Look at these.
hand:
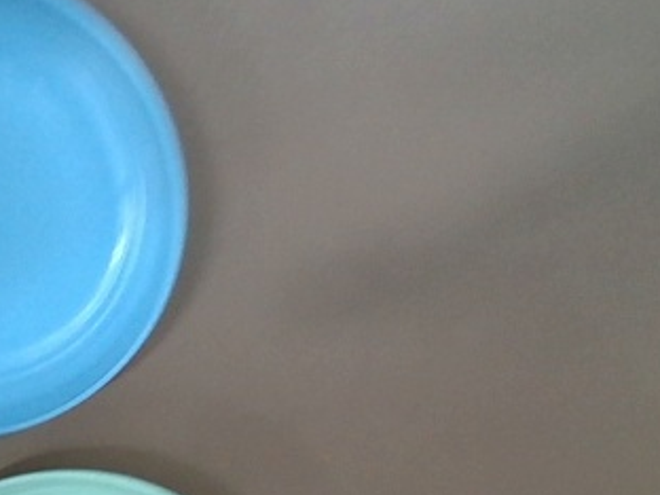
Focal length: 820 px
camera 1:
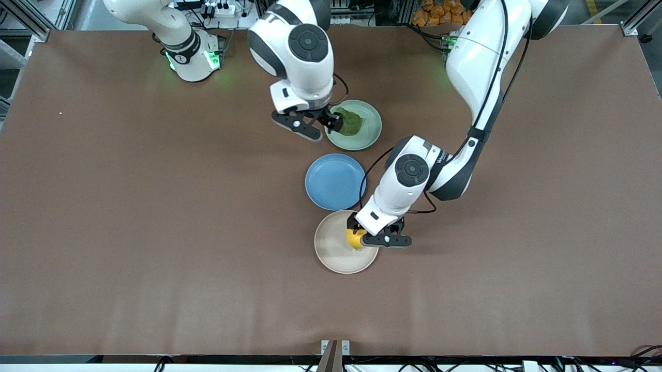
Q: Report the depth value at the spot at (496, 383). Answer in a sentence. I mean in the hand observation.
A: As far as I can tell, the spot at (496, 383) is 40.3 cm from the camera.
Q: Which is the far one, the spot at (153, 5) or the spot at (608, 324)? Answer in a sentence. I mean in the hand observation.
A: Checking the spot at (153, 5) against the spot at (608, 324), the farther from the camera turns out to be the spot at (608, 324).
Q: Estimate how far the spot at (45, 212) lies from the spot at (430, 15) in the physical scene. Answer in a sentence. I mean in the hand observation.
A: From the spot at (430, 15) to the spot at (45, 212) it is 18.7 cm.
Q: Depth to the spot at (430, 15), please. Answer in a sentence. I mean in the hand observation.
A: The camera is separated from the spot at (430, 15) by 37.3 cm.
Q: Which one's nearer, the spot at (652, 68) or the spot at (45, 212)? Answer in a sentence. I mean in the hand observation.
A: Comparing the spot at (652, 68) with the spot at (45, 212), the nearer to the camera is the spot at (45, 212).
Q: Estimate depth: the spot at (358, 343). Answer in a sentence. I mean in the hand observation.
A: Looking through the camera, the spot at (358, 343) is about 38.5 cm away.
